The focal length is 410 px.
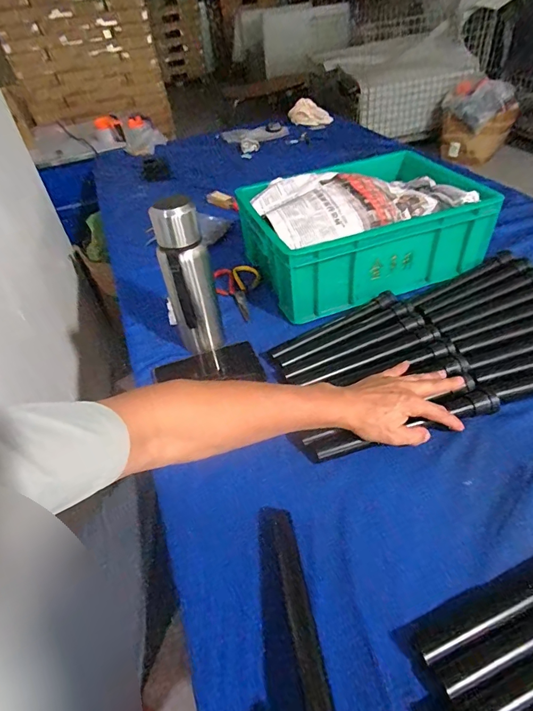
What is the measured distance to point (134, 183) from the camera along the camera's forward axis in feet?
4.36

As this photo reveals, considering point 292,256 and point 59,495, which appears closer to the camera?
point 59,495

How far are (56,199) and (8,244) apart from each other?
1.868 ft

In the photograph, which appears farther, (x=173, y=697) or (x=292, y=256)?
(x=173, y=697)

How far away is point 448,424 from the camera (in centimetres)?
49.2

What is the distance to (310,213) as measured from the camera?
2.265 feet

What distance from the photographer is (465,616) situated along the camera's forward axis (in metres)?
0.37

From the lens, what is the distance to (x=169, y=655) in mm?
931

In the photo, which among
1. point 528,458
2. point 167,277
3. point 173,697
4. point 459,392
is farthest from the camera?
point 173,697

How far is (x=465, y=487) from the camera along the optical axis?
0.47 m

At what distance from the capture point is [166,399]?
379 mm

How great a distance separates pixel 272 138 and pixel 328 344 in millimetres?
1110

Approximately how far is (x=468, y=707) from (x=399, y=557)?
0.12m

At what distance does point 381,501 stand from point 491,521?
0.376 feet

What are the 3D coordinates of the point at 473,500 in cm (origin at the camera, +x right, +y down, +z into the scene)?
(23.2, 16.3, 45.7)

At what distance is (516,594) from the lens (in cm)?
37.4

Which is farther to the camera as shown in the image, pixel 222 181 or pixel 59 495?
pixel 222 181

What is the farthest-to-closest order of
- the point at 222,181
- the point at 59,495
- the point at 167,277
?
the point at 222,181
the point at 167,277
the point at 59,495

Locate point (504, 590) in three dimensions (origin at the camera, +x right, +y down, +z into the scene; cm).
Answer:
(22.3, 22.0, 38.1)

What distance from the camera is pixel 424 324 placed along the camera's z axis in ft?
2.11

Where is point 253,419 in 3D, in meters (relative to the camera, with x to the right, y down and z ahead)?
(-0.013, 0.065, 0.417)

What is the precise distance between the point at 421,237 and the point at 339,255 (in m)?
0.16

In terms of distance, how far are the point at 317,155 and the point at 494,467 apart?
130.3cm
